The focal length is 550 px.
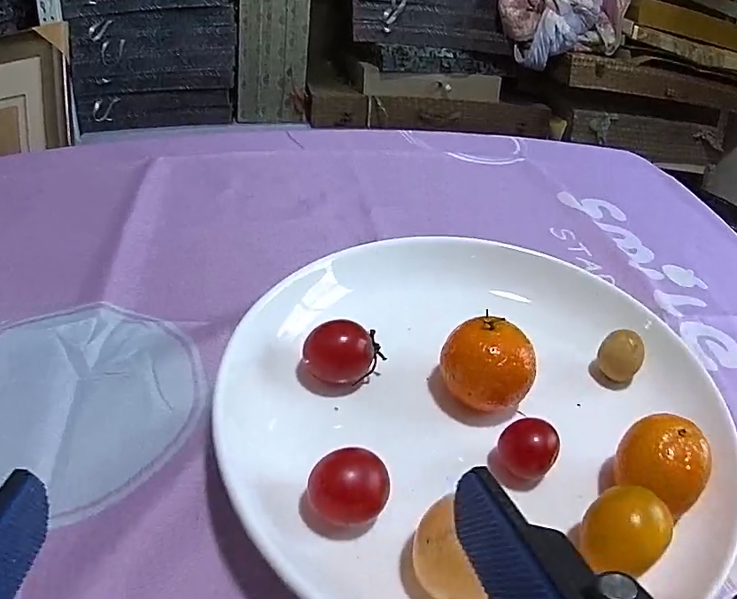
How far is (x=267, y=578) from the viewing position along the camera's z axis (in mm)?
191

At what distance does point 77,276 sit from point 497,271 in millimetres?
280

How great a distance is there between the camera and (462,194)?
0.490m

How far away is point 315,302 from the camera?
291 mm

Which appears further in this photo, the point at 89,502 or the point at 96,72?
the point at 96,72

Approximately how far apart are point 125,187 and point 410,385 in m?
0.331

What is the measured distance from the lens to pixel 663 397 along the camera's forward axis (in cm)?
27.5

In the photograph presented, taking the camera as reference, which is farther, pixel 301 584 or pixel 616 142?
pixel 616 142

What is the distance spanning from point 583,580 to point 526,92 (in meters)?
1.455

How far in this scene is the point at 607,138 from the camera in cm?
130.6

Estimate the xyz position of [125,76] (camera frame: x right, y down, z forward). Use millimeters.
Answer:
(-547, -537, 1115)

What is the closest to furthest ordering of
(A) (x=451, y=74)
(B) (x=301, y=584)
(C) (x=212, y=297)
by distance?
(B) (x=301, y=584), (C) (x=212, y=297), (A) (x=451, y=74)

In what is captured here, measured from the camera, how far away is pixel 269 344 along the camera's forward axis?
0.260 meters

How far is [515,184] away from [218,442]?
421 millimetres

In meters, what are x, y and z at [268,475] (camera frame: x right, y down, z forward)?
(-0.038, 0.069, 0.204)

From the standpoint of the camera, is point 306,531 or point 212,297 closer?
point 306,531

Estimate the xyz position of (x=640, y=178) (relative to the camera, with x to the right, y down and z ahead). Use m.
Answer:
(0.341, -0.148, 0.604)

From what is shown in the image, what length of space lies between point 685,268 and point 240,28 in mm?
1076

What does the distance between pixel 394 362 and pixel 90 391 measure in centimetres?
16.3

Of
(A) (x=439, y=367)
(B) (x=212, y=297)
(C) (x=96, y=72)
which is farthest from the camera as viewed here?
(C) (x=96, y=72)

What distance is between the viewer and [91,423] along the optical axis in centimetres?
24.0

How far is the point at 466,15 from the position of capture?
1.183m

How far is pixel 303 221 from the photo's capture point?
0.422m
